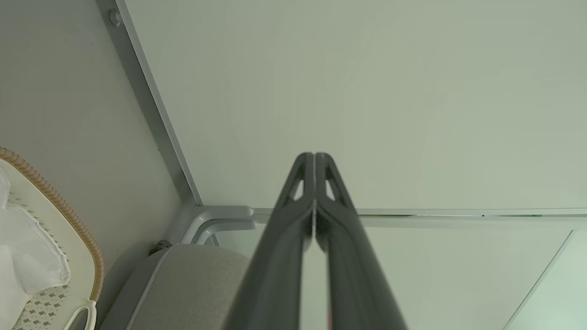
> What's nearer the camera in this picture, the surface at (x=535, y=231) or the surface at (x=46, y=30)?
surface at (x=46, y=30)
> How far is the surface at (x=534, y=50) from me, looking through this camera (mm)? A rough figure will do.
606
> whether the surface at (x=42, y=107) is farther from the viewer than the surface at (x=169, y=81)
No
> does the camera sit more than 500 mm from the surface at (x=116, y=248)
Yes
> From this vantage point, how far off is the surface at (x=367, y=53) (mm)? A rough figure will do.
671
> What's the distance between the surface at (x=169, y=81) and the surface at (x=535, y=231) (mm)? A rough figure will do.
1187
